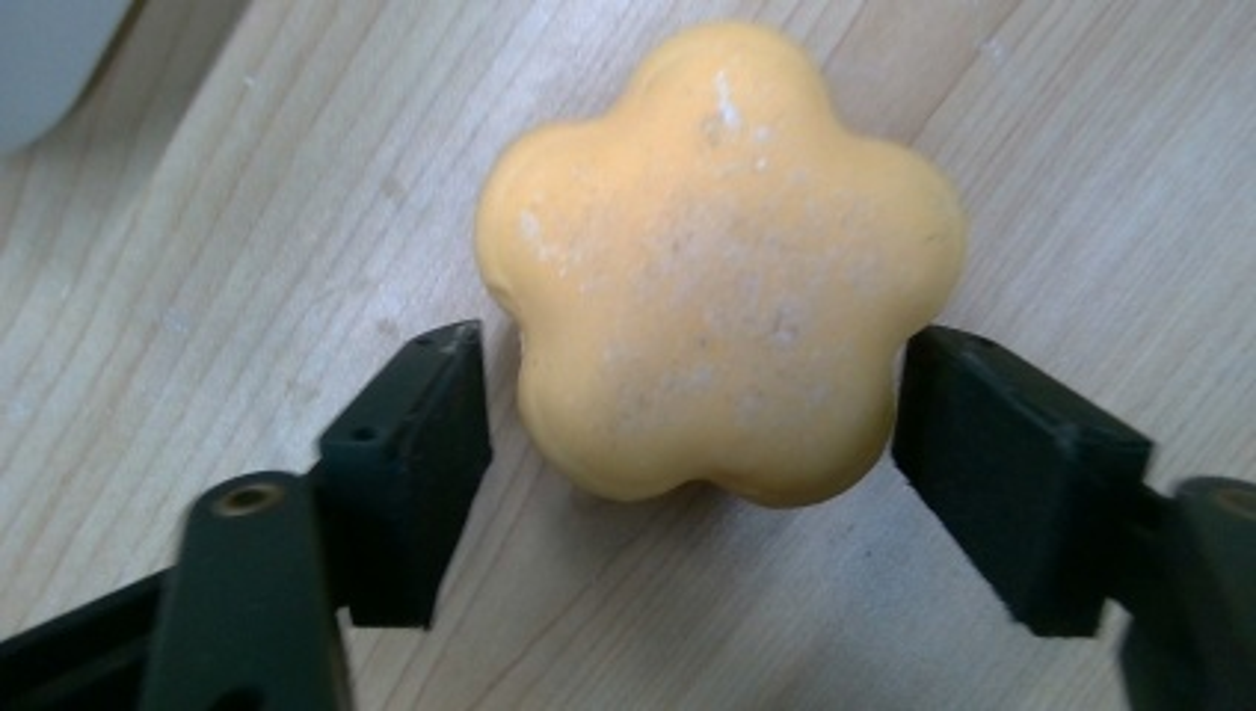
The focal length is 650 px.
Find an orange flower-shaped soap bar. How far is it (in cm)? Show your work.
Position in the image: (721, 244)
Endpoints: (552, 463), (846, 131)
Apparent span = √((846 - 552)² + (463 - 131)²) = 443 px
True span ≈ 5.1 cm
Distance = focal length · true span / apparent span = 650 · 5.1 / 443 = 7.5 cm
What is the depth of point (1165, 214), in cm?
11.1
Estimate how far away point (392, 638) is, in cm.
11.9
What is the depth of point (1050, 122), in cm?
10.9
